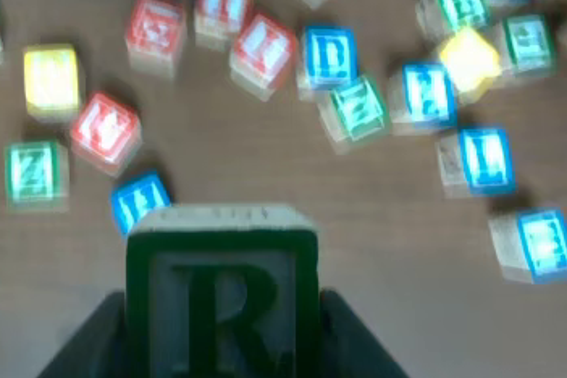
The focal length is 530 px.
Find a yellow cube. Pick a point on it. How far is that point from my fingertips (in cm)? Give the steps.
Where the fingertips would meet: at (206, 322), depth ≈ 9.5 cm
Yellow cube: at (469, 57), depth ≈ 32.4 cm
Forward = object depth − fingertip depth = 32.4 − 9.5 = 22.9 cm
Right of the fingertips ≈ 16.0 cm
Down from the fingertips ≈ -8.3 cm
Distance = √(forward² + right² + down²) = √(22.9² + 16.0² + (-8.3)²) = 29.1 cm
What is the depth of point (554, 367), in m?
0.332
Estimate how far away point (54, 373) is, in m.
0.067
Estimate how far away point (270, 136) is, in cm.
34.1
